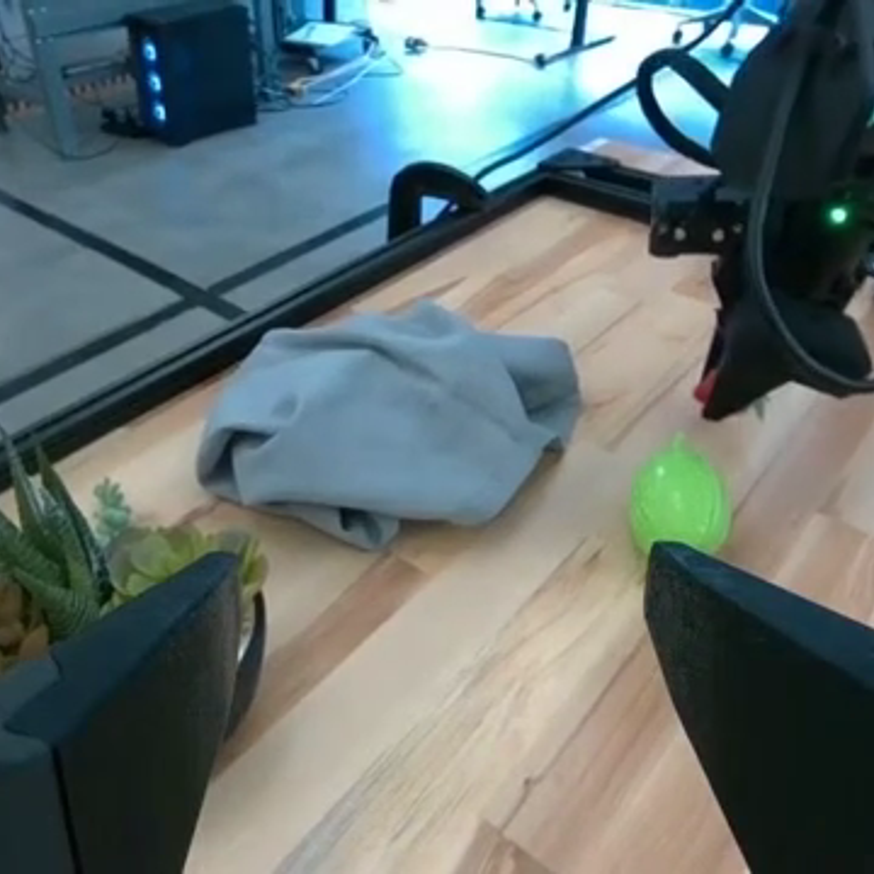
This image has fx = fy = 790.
Would the tool's pointing direction hit within 1.5 in of the grey cloth at (389,416)?
no
Is the gap between the fingertips and the potted plant at (54,566) smaller than 18 in?
yes
how much further forward from the fingertips to the grey cloth at (389,416)
I need it in inches.
around 12.2 in
